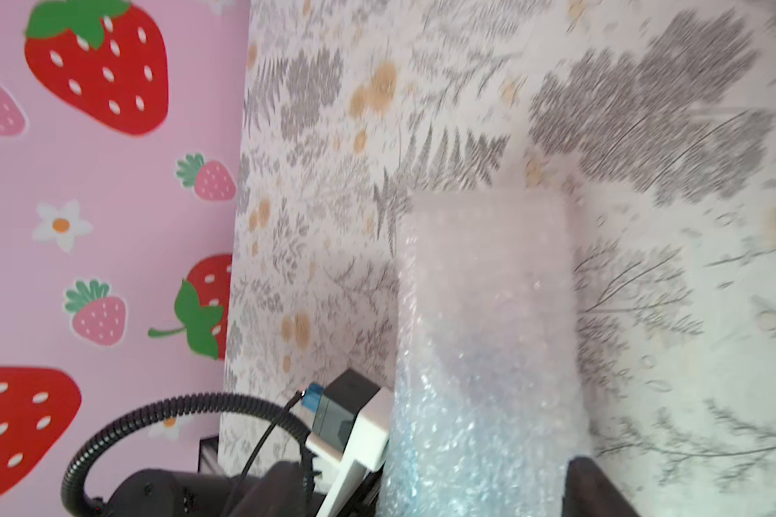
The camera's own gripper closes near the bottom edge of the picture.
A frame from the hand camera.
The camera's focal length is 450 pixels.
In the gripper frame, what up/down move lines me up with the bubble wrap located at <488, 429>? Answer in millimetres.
72 millimetres down.
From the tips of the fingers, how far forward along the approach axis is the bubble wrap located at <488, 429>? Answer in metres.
~0.079 metres.
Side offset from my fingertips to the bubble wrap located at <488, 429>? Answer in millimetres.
25 millimetres right.
